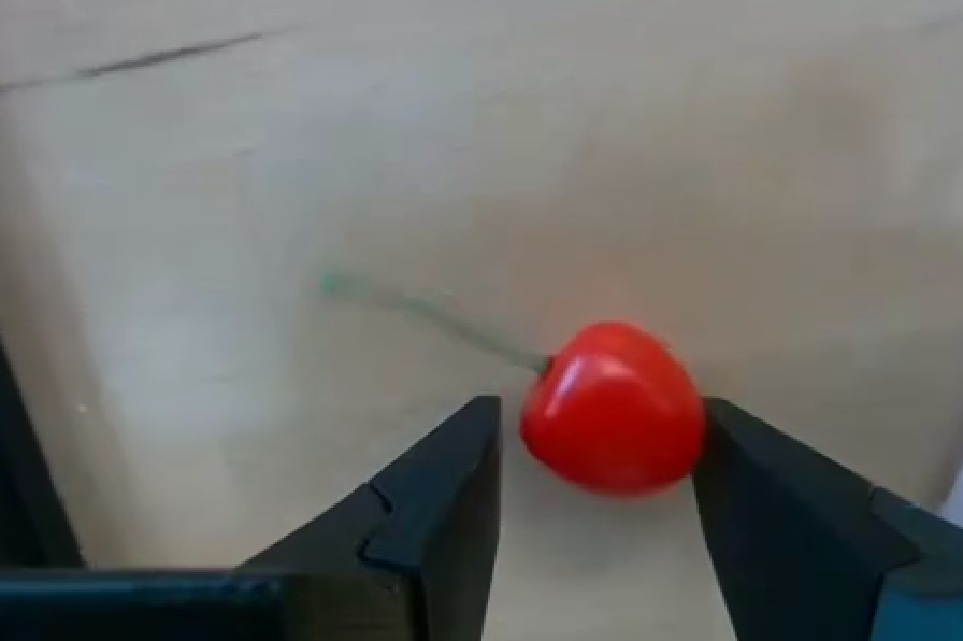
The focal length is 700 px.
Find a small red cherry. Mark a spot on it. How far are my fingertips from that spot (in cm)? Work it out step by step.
Where the fingertips would meet: pixel (612, 436), depth: about 11.0 cm
Small red cherry: pixel (615, 405), depth: about 9.7 cm
Forward = object depth - fingertip depth = 9.7 - 11.0 = -1.3 cm
Right of the fingertips: about -0.1 cm
Down from the fingertips: about -0.6 cm
Total distance = sqrt(forward^2 + right^2 + down^2) = sqrt((-1.3)^2 + (-0.1)^2 + (-0.6)^2) = 1.4 cm
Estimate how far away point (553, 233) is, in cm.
10.6
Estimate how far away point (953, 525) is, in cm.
6.6
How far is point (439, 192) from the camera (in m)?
0.106
